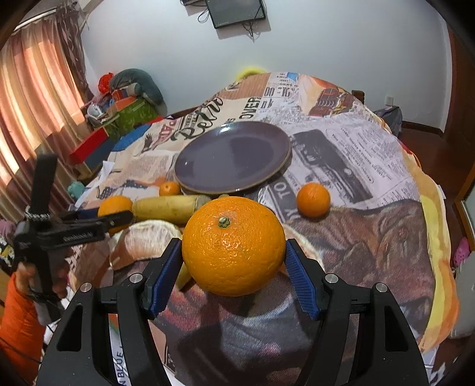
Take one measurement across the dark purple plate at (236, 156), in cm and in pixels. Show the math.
Physical span ~ 18.9 cm
Opposite edges: (176, 176), (288, 138)
Span in pixels = sqrt((288 - 176)**2 + (176 - 138)**2) = 118 px
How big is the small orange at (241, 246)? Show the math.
Physical span ~ 6.0 cm
Opposite edges: (182, 246), (285, 246)
Span in pixels = 285 - 182 = 103 px
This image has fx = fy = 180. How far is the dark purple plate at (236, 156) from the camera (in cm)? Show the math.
Distance = focal length * physical span / span in pixels = 180 * 18.9 / 118 = 28.8 cm
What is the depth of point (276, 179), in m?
0.238
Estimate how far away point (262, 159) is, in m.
0.274
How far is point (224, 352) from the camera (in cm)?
10.9
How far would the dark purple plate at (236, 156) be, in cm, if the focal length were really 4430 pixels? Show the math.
Distance = focal length * physical span / span in pixels = 4430 * 18.9 / 118 = 709.6 cm
